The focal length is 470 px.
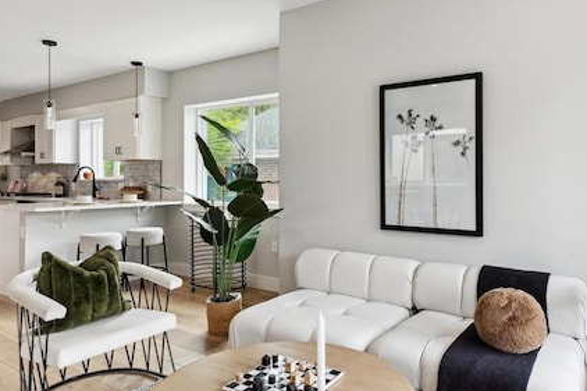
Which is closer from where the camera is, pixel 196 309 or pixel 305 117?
pixel 305 117

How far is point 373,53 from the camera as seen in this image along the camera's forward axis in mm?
3284

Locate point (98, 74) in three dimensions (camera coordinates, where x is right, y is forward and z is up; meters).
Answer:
(-2.54, 6.28, 1.59)

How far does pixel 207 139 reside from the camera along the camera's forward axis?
5.80 meters

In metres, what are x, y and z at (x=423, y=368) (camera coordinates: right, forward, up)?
(0.60, 2.10, -0.78)

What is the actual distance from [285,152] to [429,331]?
6.39 feet

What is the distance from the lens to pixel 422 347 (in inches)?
86.2

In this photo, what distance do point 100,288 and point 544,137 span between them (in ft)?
8.56

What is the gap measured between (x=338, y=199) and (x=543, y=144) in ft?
4.85

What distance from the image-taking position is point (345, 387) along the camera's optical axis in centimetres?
169

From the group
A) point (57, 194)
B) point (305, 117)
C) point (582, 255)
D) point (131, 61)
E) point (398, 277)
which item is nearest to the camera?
point (582, 255)

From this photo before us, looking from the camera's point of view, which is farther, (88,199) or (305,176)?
(88,199)

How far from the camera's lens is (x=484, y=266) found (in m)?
2.63

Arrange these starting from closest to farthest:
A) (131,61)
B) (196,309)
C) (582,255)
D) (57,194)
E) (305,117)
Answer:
(582,255), (305,117), (196,309), (131,61), (57,194)

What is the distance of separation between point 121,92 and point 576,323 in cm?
567

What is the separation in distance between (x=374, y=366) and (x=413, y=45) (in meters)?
2.14

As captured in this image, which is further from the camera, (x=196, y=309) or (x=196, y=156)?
(x=196, y=156)

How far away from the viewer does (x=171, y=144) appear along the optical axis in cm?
609

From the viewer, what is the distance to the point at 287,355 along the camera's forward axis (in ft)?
6.70

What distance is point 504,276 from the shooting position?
8.19ft

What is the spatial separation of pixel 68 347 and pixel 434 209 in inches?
85.5

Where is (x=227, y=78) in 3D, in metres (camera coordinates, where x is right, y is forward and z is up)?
(-0.75, 5.40, 1.35)

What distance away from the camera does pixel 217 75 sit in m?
5.50
